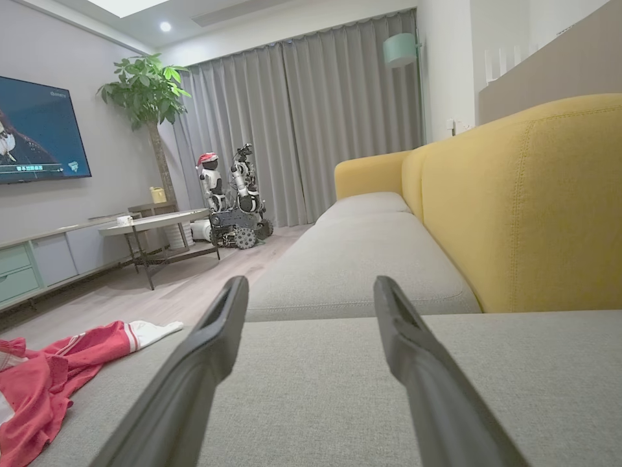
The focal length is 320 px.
From where this photo was taken, how far away is the spot at (308, 187)? Use a full sentence.
Along the camera's viewing axis, the spot at (308, 187) is 3.94 meters out.
Check whether the distance from the camera to the spot at (241, 219) is below 1.7 meters.
No
Not the pixel distance, the real one: how far is the spot at (129, 95) from the spot at (405, 344)? Use a full sentence.
A straight line from the spot at (129, 95) to the spot at (405, 344) would be 3.88 meters long.
Could you estimate how far the spot at (578, 175) is from the camera? Use a full sentence.
The spot at (578, 175) lies at roughly 0.51 meters from the camera.
Checking: how far is the spot at (253, 19) from the spot at (578, 175)? Use a full sentence.
The direct distance between the spot at (253, 19) and the spot at (578, 175) works out to 4.07 meters.
Give the depth of the spot at (405, 344) relative to the camera. Use a full sentence.
Relative to the camera, the spot at (405, 344) sits at a depth of 0.08 meters.
What's the extra depth of the spot at (129, 95) beyond the spot at (558, 340)? Use a full sentence.
With the spot at (558, 340) set to zero depth, the spot at (129, 95) sits at 2.84 meters.
how far away is the spot at (253, 19) from the camera in this shot
Tell me briefly.
The camera depth at the spot at (253, 19) is 3.70 meters.
